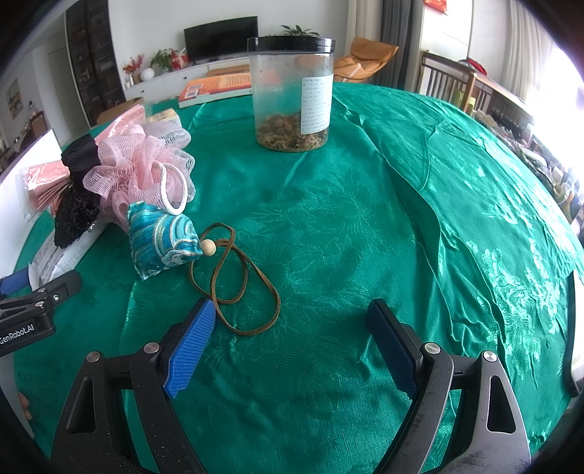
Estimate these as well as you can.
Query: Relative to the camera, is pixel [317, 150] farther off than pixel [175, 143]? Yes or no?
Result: Yes
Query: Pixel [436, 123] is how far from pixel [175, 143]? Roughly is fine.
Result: roughly 43 cm
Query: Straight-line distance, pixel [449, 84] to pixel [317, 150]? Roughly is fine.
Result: About 210 cm.
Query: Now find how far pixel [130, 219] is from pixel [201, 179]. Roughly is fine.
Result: I get 9 cm.
